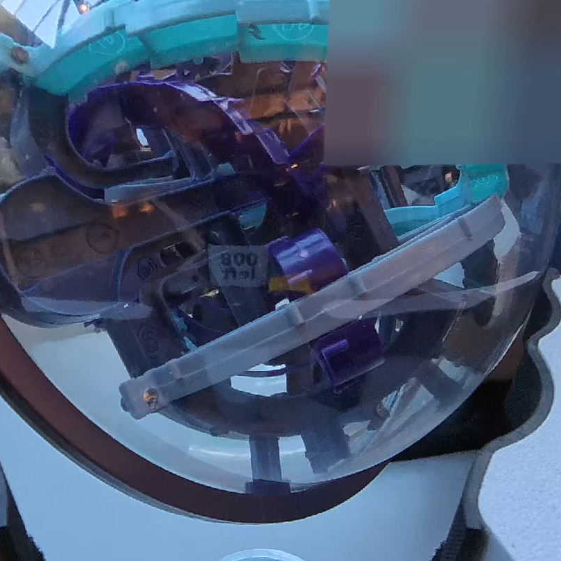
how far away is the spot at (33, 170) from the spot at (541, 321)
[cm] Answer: 10.2
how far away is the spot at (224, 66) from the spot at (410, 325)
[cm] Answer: 6.0
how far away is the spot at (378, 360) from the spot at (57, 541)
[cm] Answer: 38.6
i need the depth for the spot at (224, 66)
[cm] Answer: 10.6
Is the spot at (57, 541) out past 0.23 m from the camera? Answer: Yes.
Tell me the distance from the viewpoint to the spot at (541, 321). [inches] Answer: 4.5
